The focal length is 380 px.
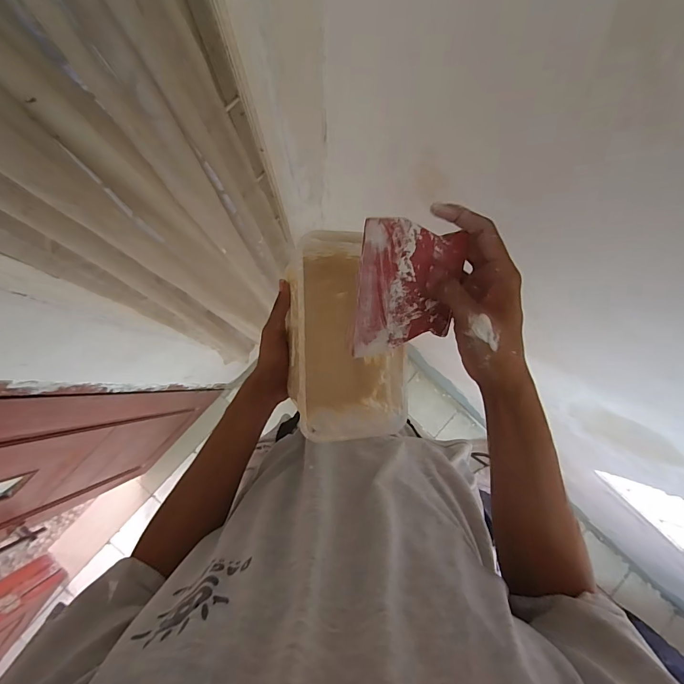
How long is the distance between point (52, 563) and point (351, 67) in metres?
2.494

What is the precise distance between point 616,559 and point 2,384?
2.658 metres

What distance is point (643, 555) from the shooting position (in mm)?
1743

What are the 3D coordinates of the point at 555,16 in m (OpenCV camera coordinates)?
(0.208, -0.318, 0.375)

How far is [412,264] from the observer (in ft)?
1.094

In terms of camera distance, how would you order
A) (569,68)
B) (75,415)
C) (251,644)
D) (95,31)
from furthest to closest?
(75,415) → (569,68) → (95,31) → (251,644)

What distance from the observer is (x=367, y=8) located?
0.532 m

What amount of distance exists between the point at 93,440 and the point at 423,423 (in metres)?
1.493

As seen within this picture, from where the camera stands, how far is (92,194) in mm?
445

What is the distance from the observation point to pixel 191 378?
1418 mm

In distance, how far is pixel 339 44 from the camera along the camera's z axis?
0.617 metres

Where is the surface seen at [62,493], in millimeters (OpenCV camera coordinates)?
(-897, 487, 1233)

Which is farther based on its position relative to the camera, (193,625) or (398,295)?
(398,295)

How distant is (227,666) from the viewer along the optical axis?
0.192 metres

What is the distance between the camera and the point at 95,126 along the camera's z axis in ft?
1.274

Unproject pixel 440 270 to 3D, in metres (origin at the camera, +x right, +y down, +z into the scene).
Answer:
(0.090, -0.065, 0.351)

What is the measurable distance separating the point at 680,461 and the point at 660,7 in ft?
2.930

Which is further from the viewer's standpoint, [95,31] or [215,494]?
[215,494]

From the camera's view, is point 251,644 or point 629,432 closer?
point 251,644

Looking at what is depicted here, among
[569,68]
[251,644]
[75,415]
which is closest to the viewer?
[251,644]

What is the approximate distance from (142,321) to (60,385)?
0.193 m

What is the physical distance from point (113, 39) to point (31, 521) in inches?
54.00

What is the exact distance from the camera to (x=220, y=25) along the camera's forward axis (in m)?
0.479
